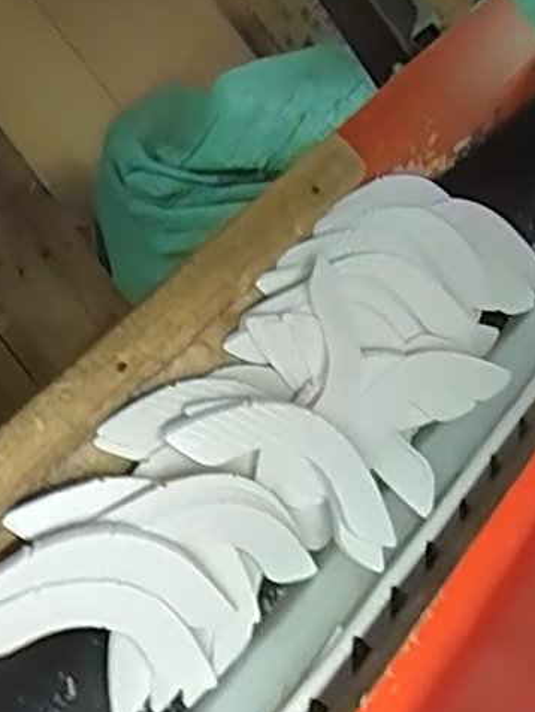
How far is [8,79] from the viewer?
1.569 m

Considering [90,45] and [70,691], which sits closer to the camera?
[70,691]

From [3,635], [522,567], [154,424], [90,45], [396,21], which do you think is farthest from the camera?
[90,45]

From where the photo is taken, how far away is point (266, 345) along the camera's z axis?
56.8 centimetres

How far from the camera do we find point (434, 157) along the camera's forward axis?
0.691 metres

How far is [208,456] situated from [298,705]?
15.9 centimetres

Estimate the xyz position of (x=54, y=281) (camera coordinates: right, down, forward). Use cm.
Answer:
(-37.3, -13.1, 143.7)

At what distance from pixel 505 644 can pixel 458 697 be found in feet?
0.169

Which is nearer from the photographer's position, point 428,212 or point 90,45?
point 428,212

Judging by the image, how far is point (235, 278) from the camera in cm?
53.8

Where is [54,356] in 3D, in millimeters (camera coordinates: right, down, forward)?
(-366, 0, 1416)

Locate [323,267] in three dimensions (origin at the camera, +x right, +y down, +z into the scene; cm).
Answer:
(3.9, -6.2, 58.8)

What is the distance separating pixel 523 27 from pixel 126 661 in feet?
2.130

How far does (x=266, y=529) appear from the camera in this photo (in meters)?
0.530

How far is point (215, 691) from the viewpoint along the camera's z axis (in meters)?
0.523

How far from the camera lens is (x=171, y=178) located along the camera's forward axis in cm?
114.7

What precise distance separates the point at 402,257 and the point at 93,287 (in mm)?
944

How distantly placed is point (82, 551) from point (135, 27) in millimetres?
1436

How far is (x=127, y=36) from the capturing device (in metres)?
1.643

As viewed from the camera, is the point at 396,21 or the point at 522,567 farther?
the point at 396,21

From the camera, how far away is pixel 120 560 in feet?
1.555

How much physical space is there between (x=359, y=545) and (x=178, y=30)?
1437mm

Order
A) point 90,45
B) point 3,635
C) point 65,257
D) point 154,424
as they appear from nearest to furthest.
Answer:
point 3,635 < point 154,424 < point 65,257 < point 90,45
